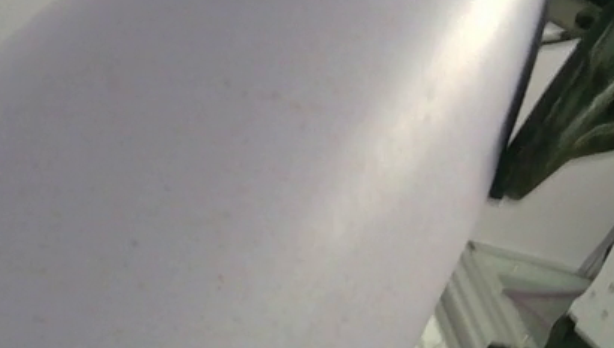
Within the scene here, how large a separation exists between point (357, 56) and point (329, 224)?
0.065ft

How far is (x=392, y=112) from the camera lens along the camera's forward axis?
76mm

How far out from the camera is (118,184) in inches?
2.71

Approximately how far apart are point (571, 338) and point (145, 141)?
605mm

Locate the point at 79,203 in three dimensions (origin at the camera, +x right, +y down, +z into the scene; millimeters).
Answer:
(-24, 3, 68)

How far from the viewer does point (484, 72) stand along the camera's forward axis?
0.086 meters

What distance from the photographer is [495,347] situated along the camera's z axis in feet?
2.444

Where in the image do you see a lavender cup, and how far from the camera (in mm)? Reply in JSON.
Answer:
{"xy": [151, 202], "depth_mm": 69}

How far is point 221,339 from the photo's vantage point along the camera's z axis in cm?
6.8

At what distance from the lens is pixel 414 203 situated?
79 mm

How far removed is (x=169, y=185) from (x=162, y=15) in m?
0.020

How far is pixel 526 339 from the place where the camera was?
0.791 metres

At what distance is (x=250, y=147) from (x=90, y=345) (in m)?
0.026

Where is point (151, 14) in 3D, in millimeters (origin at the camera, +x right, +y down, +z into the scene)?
(-18, -18, 73)

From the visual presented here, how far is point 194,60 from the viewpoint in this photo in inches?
2.83
